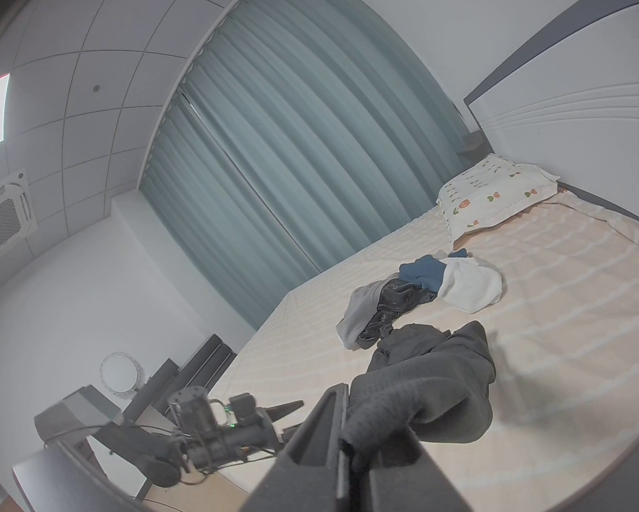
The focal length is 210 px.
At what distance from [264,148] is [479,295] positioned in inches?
74.70

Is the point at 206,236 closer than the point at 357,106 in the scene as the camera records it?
No

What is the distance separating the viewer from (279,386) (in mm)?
704

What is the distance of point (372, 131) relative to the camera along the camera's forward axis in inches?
55.28

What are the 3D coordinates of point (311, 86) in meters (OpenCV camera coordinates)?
(-0.097, -1.292, 1.394)

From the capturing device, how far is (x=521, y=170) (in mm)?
531

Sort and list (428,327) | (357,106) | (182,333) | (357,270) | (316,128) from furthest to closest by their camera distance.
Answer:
(182,333) > (316,128) > (357,106) > (357,270) > (428,327)

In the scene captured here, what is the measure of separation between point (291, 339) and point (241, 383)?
36.0 cm

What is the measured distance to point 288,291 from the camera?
94.24 inches

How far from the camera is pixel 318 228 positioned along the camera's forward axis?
191.0 centimetres

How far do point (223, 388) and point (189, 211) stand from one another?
213.2cm

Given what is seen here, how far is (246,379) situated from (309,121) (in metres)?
1.79

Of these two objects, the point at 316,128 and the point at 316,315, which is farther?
the point at 316,128

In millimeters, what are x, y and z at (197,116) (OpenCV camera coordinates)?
(-1257, -1413, 1810)

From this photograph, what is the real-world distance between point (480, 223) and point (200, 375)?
118.86 inches

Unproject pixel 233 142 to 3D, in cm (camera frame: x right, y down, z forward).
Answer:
(-81.1, -105.1, 181.1)

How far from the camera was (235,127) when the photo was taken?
1.74 metres

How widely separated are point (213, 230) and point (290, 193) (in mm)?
1153

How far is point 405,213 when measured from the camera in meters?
1.57

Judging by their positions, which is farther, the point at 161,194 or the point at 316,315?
the point at 161,194

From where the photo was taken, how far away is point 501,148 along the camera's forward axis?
2.493 ft

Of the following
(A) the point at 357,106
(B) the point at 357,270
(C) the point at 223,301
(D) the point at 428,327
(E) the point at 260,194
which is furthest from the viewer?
(C) the point at 223,301

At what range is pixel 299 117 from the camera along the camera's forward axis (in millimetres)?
1531
